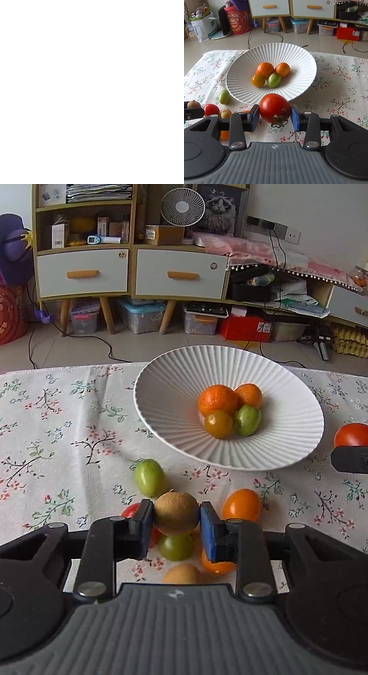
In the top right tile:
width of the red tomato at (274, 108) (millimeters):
34
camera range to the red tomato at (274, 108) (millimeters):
123
